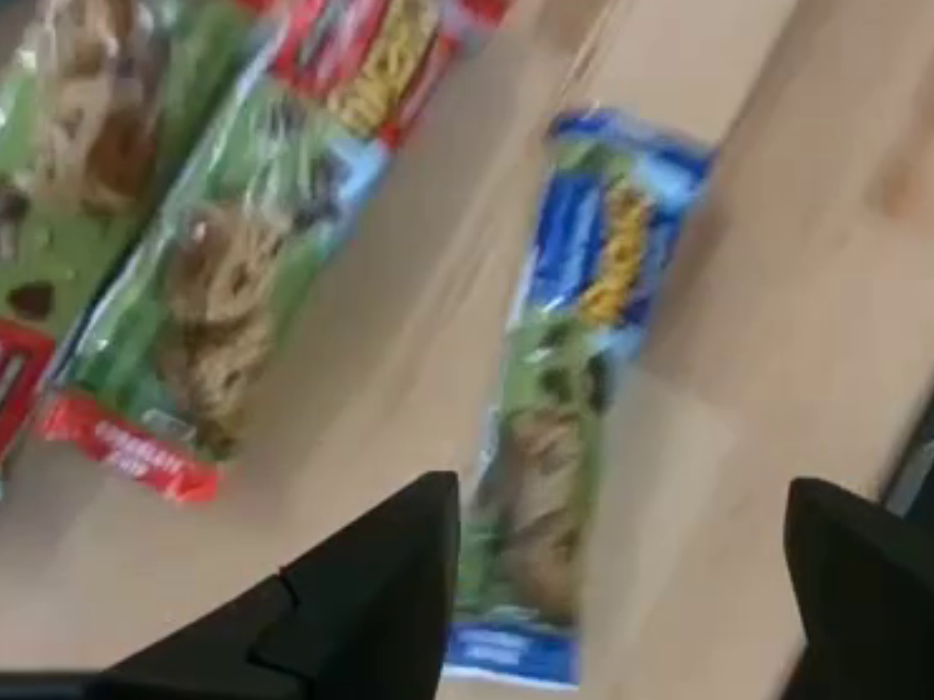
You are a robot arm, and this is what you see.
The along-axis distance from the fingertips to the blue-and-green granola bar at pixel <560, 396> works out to 0.075 m.
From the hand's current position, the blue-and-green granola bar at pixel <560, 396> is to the left.
